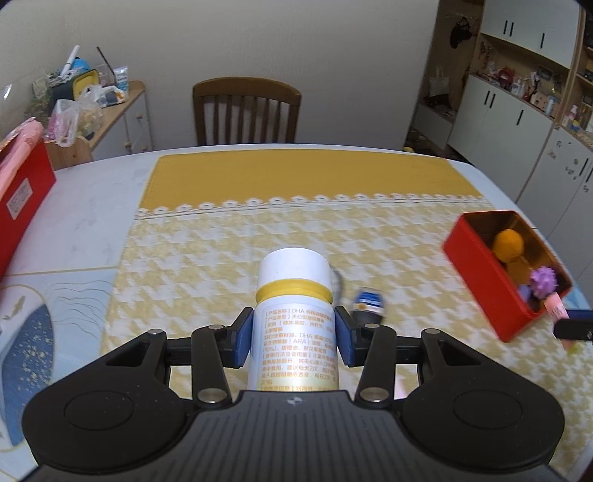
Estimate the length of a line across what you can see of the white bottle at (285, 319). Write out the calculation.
Actual size ≈ 3.8 cm
Edges: (253, 319), (334, 319)
Size in the image = 334 - 253 = 81 px
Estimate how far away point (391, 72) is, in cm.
106.4
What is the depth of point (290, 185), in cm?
44.5
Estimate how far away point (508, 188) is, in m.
1.741
